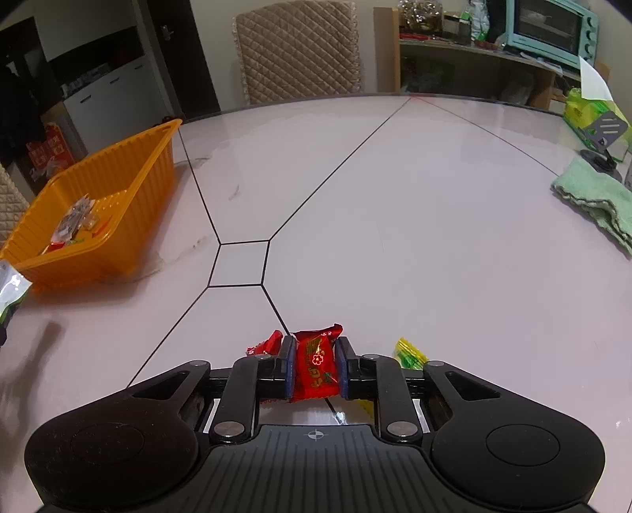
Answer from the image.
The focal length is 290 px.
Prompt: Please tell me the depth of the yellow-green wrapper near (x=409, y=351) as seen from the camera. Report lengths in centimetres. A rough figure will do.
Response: It's roughly 16 centimetres from the lens.

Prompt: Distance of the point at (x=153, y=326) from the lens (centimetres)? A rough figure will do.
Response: About 21 centimetres.

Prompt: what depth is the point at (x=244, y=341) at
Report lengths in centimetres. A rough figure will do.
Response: Roughly 19 centimetres.

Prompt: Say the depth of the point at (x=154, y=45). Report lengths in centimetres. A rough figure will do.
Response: Estimated at 194 centimetres.

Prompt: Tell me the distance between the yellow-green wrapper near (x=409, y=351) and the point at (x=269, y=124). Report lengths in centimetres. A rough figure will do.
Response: Straight line: 38 centimetres.

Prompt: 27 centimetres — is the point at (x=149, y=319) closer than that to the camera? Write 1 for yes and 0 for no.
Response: 1

